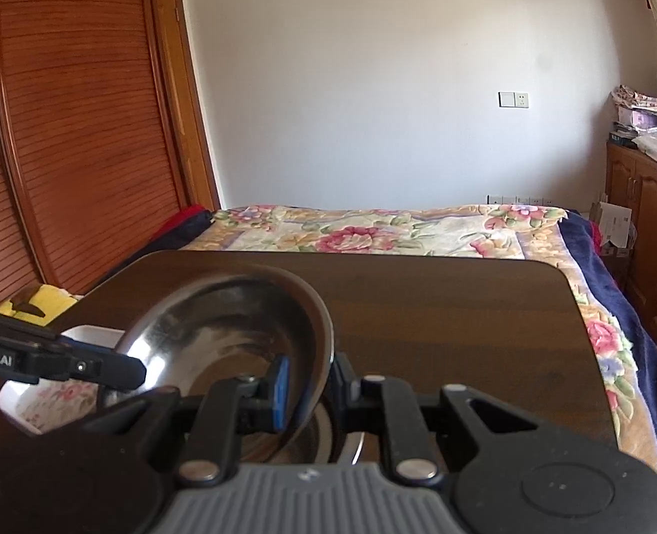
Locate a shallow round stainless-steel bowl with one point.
[228, 332]
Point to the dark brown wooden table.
[433, 317]
